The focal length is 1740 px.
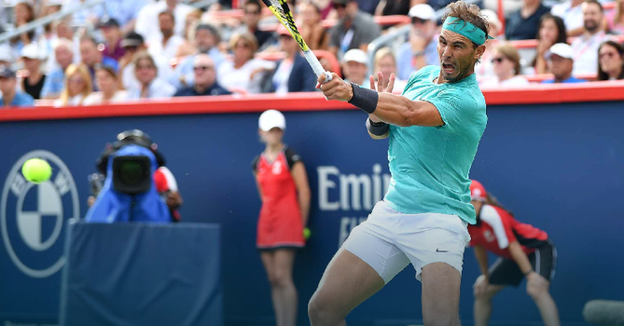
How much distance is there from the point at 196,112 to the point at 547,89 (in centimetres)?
354

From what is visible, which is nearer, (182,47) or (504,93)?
(504,93)

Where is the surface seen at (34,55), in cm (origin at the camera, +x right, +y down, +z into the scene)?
(-329, -128, 2056)

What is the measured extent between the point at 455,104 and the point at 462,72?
350 mm

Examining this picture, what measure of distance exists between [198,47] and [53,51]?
11.0 feet

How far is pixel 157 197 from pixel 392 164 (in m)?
4.91

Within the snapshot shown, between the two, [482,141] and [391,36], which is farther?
[391,36]

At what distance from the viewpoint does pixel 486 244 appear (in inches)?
507

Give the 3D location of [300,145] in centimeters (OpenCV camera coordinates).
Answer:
(-9, -14, 1414)

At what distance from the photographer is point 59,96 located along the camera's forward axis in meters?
20.1

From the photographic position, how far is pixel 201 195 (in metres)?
14.9

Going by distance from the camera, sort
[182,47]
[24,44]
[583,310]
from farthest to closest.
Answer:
[24,44] → [182,47] → [583,310]

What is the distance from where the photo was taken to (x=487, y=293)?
42.0 feet

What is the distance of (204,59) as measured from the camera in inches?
632

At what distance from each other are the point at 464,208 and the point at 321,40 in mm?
9141

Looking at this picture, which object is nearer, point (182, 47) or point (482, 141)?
point (482, 141)

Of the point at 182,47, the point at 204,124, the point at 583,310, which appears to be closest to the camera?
the point at 583,310

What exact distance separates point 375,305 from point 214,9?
1106 cm

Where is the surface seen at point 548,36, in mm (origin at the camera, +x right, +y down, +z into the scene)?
(2051, -1094, 15040)

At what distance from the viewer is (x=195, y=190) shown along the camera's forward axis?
1494cm

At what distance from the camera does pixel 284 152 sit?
13906 mm

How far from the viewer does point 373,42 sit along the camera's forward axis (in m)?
17.4

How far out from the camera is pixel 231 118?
14.6 meters
